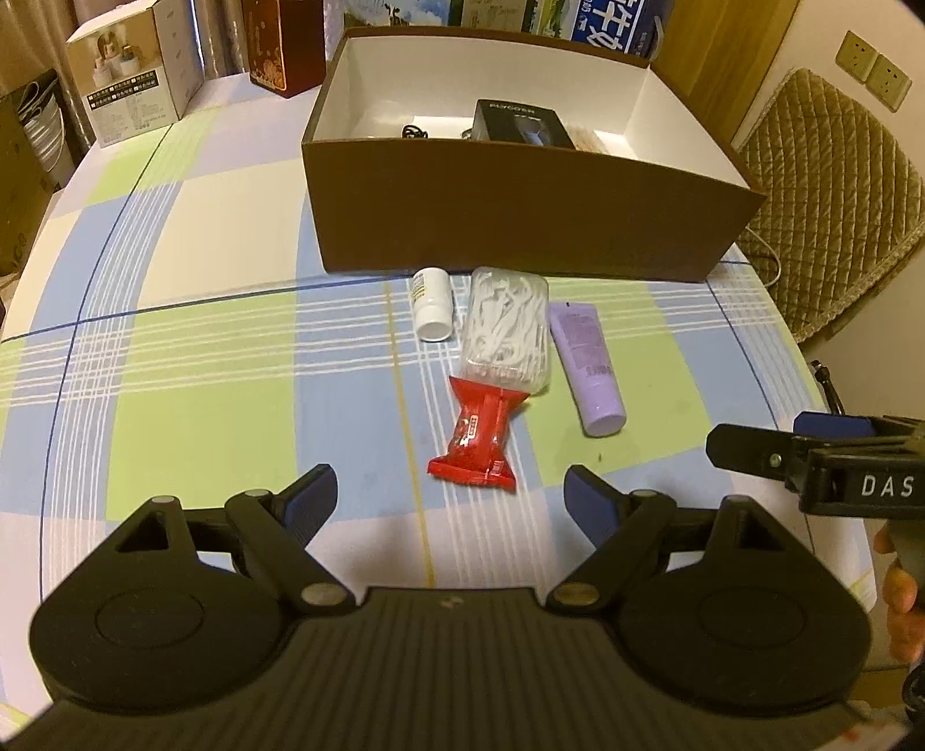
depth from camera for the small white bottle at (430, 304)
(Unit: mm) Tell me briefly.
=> 288 millimetres, roughly.
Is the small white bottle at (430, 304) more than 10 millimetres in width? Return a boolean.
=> True
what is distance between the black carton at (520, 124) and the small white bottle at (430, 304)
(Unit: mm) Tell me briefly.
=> roughly 194 millimetres
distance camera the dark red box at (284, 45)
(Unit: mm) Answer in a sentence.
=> That's 381 millimetres.
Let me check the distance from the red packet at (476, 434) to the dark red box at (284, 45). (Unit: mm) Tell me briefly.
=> Looks like 495 millimetres.
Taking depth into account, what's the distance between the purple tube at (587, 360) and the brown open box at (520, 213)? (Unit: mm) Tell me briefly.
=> ~109 millimetres
